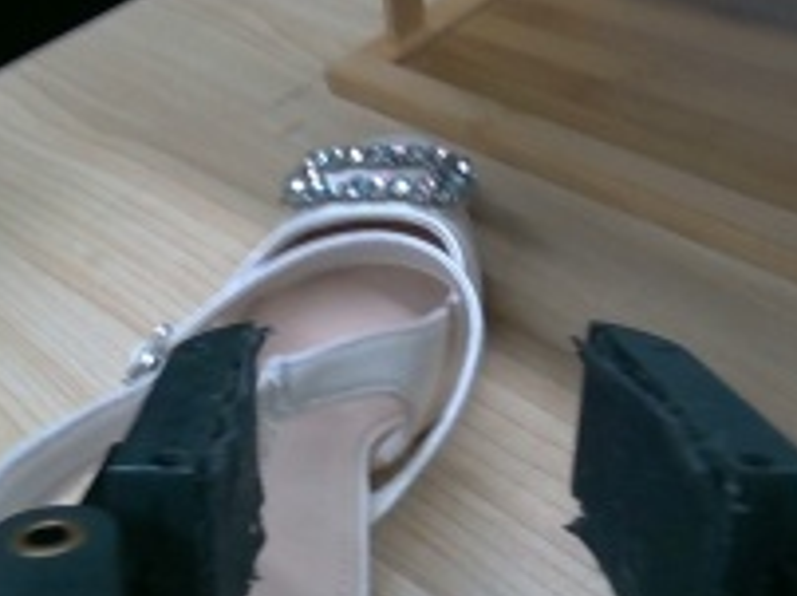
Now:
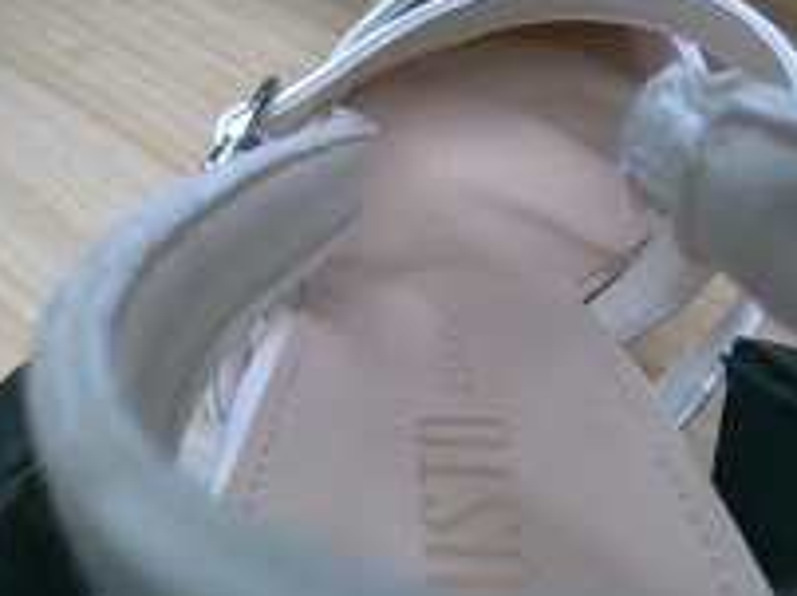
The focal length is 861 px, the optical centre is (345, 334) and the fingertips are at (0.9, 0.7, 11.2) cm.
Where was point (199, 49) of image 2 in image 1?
[175, 251]
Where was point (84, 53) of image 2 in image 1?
[97, 259]
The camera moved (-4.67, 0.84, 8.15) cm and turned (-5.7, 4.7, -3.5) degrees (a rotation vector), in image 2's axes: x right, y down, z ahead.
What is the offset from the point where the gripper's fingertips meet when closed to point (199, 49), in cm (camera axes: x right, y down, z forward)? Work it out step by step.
Same point in image 1: (175, 251)
Lens distortion: small
Corrected for the turn = (175, 251) rotated by (5.7, -4.7, 3.5) degrees = (105, 148)
Shift in y = 148 − 49 = 99 px
Pixels from centre = 148 − 334 = -186 px
Depth = (focal length × move down − pixels from centre × move ahead) ÷ shift = (861 × 0.84 − (-186) × 8.15) ÷ 99 = (723.24 − (-1515.9)) ÷ 99 = 2239.14 ÷ 99 = 22.6 cm
Right of the camera = (x − centre x) × depth ÷ focal length = (199 − 345) × 22.6 ÷ 861 = -3.8 cm
Down from the camera = (y − centre y) × depth ÷ focal length = (49 − 334) × 22.6 ÷ 861 = -7.5 cm
Offset = (right, down, depth) − fingertips = (-3.8, -7.5, 22.6) − (0.9, 0.7, 11.2) = (-4.7, -8.2, 11.4) cm
Would closing now pinch that exact spot? no
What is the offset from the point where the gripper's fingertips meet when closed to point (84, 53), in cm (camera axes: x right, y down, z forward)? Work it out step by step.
Same point in image 1: (97, 259)
Lens distortion: small
Corrected for the turn = (97, 259) rotated by (5.7, -4.7, 3.5) degrees = (22, 150)
Shift in y = 150 − 53 = 97 px
Pixels from centre = 150 − 334 = -184 px
Depth = (focal length × move down − pixels from centre × move ahead) ÷ shift = (861 × 0.84 − (-184) × 8.15) ÷ 97 = (723.24 − (-1499.6)) ÷ 97 = 2222.84 ÷ 97 = 22.9 cm
Right of the camera = (x − centre x) × depth ÷ focal length = (84 − 345) × 22.9 ÷ 861 = -6.9 cm
Down from the camera = (y − centre y) × depth ÷ focal length = (53 − 334) × 22.9 ÷ 861 = -7.5 cm
Offset = (right, down, depth) − fingertips = (-6.9, -7.5, 22.9) − (0.9, 0.7, 11.2) = (-7.8, -8.2, 11.7) cm
Would closing now pinch that exact spot? no
